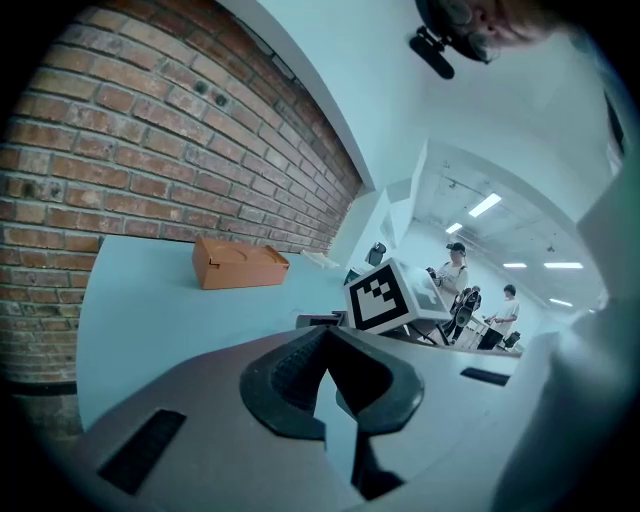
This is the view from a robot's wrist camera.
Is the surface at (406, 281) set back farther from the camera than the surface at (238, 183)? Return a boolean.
False
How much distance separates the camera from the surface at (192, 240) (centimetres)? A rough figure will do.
41 cm
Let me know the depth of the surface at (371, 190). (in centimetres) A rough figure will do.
113 cm
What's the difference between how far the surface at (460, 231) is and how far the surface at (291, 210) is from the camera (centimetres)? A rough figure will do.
310 cm
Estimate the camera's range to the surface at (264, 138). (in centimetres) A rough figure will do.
43 cm
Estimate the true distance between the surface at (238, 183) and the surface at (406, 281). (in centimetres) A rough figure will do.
56 cm
